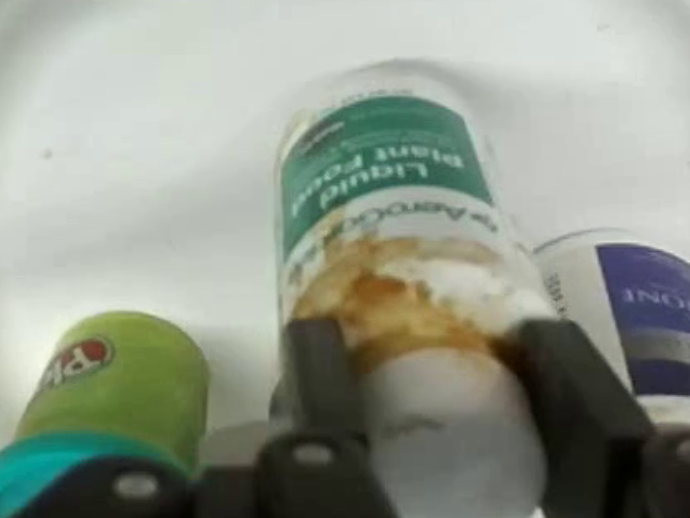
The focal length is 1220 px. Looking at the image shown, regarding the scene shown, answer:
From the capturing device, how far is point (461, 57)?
239mm

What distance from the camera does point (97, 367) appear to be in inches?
9.90

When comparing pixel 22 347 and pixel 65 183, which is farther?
pixel 22 347

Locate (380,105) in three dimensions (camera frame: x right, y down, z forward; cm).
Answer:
(0.6, -2.7, 21.8)

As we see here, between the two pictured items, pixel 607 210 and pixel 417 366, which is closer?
pixel 417 366

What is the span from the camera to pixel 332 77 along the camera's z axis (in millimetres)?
240

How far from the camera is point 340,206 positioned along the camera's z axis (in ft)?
0.622

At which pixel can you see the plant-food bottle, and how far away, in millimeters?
[397, 234], 177 millimeters

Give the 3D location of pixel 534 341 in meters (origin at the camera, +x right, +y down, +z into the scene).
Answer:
(0.025, 0.011, 0.166)

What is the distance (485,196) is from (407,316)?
3.5cm

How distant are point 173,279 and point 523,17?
9.3 centimetres

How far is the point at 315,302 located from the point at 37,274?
0.112 metres

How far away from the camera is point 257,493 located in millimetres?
123

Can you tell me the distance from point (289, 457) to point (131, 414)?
0.118 m

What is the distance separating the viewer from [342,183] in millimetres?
195

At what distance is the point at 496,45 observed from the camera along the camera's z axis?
0.779 ft

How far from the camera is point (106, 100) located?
0.797 ft

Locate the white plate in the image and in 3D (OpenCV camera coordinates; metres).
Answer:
(148, 27), at (-0.039, -0.045, 0.234)
